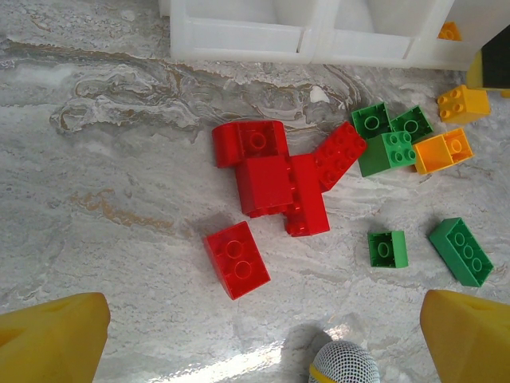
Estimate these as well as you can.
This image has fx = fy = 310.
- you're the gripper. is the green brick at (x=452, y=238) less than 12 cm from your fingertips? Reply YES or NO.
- NO
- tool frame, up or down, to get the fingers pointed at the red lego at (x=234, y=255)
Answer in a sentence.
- In the gripper frame, the vertical direction toward the red lego at (x=234, y=255) is down.
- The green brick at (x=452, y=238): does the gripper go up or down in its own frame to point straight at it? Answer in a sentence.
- In gripper coordinates, the vertical direction toward the green brick at (x=452, y=238) is down.
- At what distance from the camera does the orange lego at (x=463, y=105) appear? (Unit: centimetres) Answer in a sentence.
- The camera sees the orange lego at (x=463, y=105) at a depth of 33.5 cm.
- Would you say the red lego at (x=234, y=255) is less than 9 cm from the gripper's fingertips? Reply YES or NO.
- NO
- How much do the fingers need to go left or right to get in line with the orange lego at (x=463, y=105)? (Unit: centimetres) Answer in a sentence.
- Centering the tool tip on the orange lego at (x=463, y=105) calls for a sideways translation of 21.7 cm to the right.
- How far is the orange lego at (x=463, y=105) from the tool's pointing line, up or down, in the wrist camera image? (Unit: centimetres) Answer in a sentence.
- Aligning the fingers with the orange lego at (x=463, y=105), as seen in the wrist camera, takes a vertical move of 1.2 cm up.
